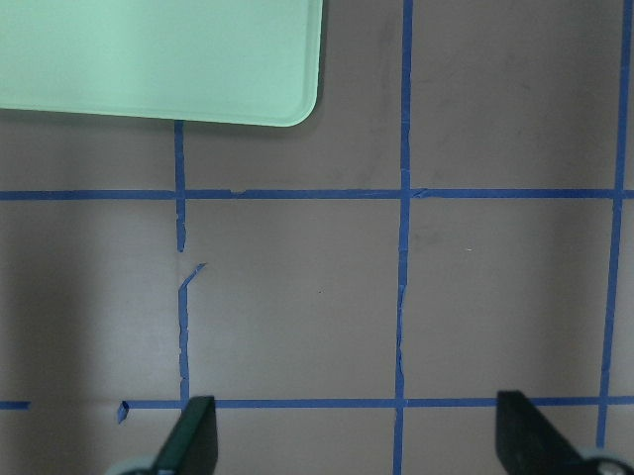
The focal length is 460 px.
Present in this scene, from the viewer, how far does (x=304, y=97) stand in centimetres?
47.5

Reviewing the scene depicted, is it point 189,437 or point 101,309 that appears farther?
point 101,309

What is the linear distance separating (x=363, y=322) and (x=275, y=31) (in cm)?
31.9

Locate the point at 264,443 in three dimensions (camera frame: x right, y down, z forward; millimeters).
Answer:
(-60, 232, 520)

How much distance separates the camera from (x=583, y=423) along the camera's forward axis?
1.714 ft

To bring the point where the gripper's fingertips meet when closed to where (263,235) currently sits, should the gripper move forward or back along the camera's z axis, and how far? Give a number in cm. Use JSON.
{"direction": "forward", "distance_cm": 33.2}

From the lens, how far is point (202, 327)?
0.50 meters

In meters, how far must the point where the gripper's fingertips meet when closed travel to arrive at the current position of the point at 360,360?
0.36

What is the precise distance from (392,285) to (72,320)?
35.1 centimetres

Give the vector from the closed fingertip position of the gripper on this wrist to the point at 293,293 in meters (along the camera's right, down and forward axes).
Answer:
(-0.039, 0.002, 0.340)

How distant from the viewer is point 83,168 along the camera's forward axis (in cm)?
48.2

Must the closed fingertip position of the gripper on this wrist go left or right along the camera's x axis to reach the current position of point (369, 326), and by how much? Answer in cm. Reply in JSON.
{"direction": "right", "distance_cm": 4.5}

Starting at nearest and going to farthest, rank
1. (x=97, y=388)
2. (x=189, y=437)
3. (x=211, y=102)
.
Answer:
(x=189, y=437) → (x=211, y=102) → (x=97, y=388)

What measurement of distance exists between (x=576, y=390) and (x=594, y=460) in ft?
1.59

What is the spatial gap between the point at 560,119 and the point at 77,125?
50.5 cm

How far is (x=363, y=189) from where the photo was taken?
489 millimetres

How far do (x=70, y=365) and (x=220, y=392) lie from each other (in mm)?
167

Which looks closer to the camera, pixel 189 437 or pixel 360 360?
pixel 189 437

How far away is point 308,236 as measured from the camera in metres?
0.49

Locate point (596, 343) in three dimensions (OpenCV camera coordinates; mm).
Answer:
(311, 117, 512)

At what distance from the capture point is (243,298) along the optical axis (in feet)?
1.64

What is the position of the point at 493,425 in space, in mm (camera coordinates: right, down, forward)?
(199, 211, 521)

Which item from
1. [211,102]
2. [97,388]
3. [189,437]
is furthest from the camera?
[97,388]

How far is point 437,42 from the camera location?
0.47 metres

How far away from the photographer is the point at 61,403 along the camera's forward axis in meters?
0.51

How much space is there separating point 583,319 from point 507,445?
1.451 feet
